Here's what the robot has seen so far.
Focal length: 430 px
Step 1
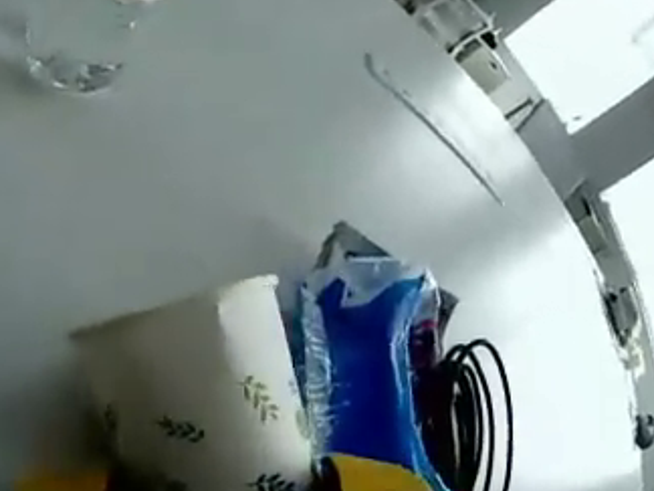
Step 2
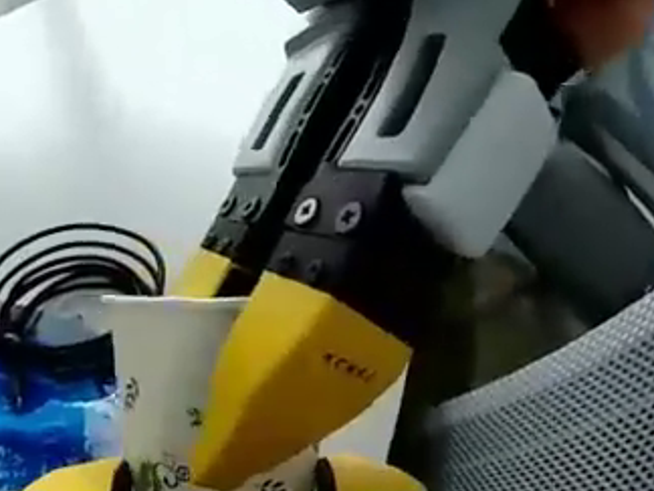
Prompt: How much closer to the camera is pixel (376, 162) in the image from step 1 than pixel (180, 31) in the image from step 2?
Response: 24.9 centimeters

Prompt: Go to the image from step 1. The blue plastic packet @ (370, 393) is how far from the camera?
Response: 16.7 centimeters

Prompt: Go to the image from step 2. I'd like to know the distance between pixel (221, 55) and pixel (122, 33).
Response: 24.8 centimeters

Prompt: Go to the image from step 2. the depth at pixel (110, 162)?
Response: 33.6 centimeters

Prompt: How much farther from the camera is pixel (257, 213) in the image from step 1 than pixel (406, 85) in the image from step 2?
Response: 13.6 centimeters

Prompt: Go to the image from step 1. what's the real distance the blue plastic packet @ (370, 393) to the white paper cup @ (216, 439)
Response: 9.6 centimeters

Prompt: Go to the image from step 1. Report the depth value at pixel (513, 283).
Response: 47.8 centimeters

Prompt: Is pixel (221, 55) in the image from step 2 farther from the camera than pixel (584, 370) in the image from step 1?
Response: no

